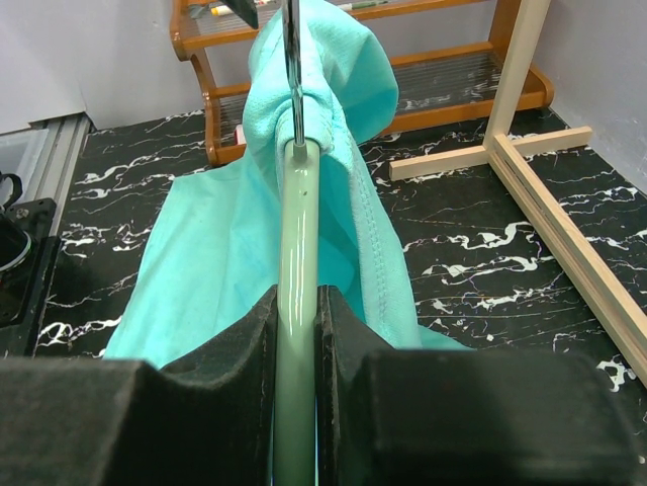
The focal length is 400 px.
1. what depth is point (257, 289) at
390 mm
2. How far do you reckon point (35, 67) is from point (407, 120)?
580 mm
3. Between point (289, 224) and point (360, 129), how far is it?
132 mm
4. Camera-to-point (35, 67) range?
614 mm
